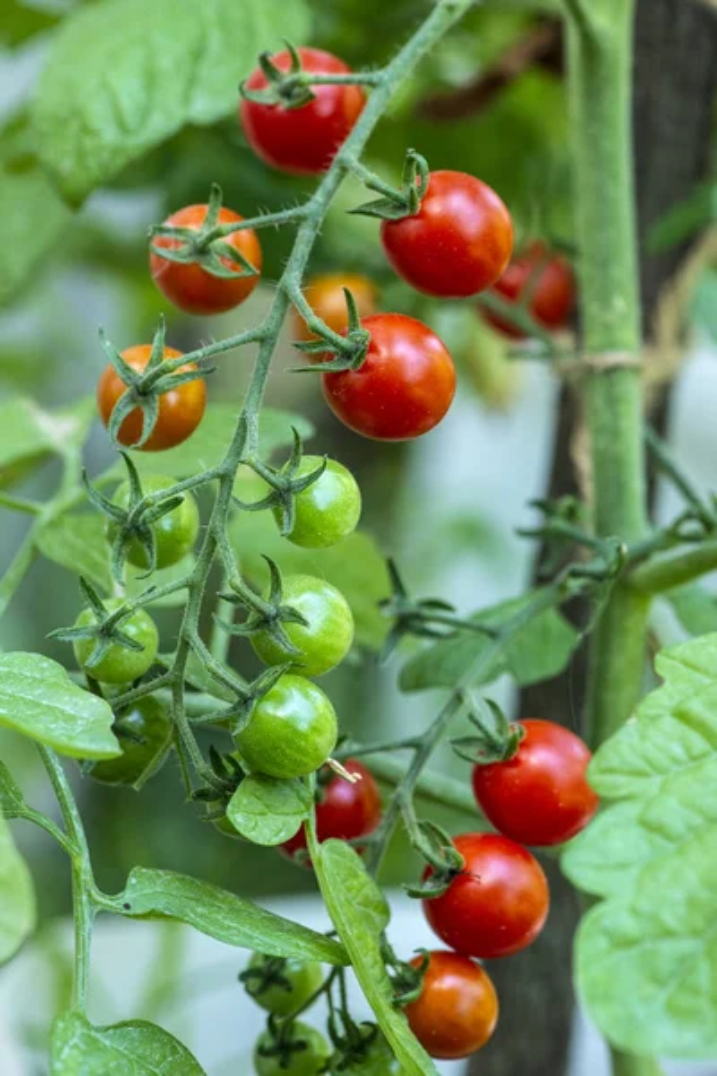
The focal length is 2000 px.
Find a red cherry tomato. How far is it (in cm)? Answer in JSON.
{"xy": [395, 381], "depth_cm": 42.0}
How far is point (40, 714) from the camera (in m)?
0.389
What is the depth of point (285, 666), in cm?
40.1
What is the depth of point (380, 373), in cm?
41.9
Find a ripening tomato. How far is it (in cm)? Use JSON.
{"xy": [452, 237], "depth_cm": 43.3}
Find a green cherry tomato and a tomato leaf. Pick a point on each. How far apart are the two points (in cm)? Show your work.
Green cherry tomato: at (289, 730), depth ≈ 40.2 cm
Tomato leaf: at (223, 915), depth ≈ 41.2 cm
Offset in the image plane ≈ 4.1 cm
Depth offset = 41.2 − 40.2 = 1.0 cm
Straight-line distance = √(offset in the image plane² + depth offset²) = √(4.1² + 1.0²) = 4.2 cm
